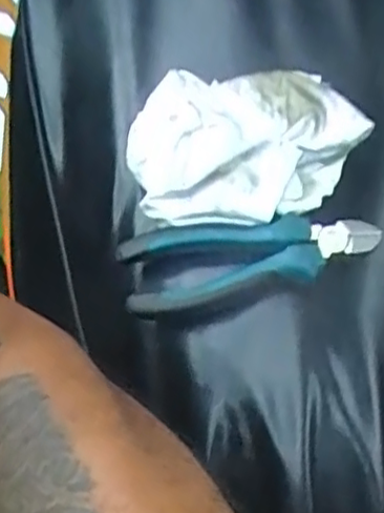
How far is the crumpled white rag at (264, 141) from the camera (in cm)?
43.2
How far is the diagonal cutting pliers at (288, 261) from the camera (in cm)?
40.6
